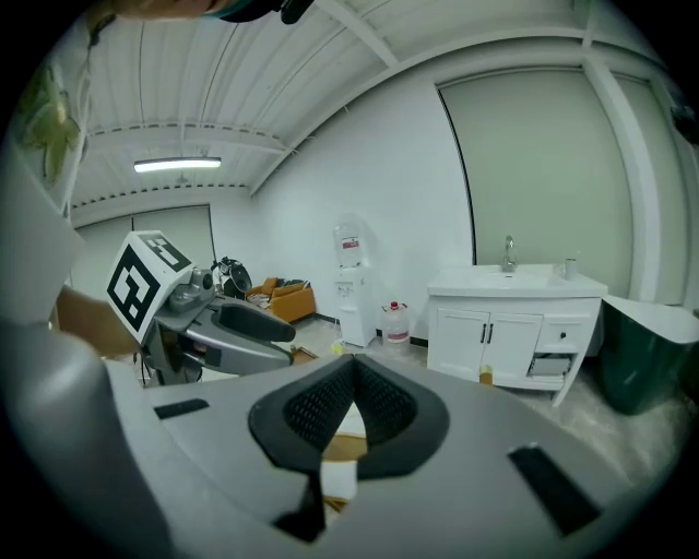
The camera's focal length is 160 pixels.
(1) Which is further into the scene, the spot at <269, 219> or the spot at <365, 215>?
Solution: the spot at <269, 219>
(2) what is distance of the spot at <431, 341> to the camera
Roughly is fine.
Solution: 1.0 m
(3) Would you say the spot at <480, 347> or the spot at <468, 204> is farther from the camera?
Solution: the spot at <468, 204>
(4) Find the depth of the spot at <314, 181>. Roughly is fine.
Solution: 2.0 m
